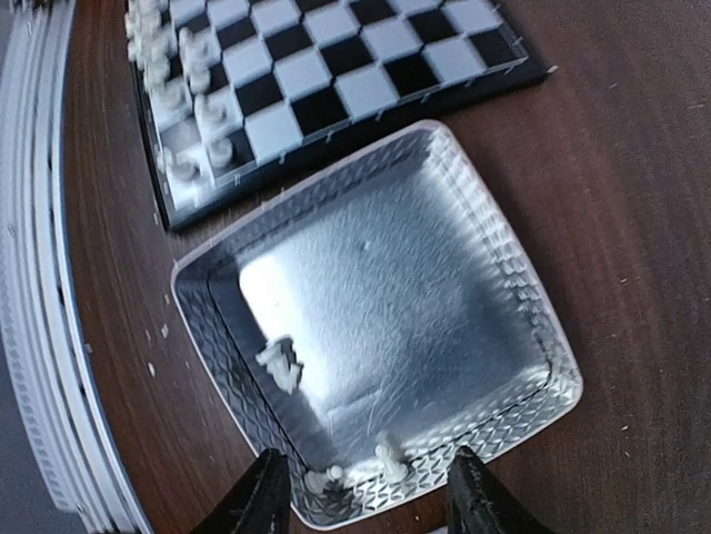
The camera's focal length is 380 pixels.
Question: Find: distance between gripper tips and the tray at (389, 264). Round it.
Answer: The gap is 0.15 meters.

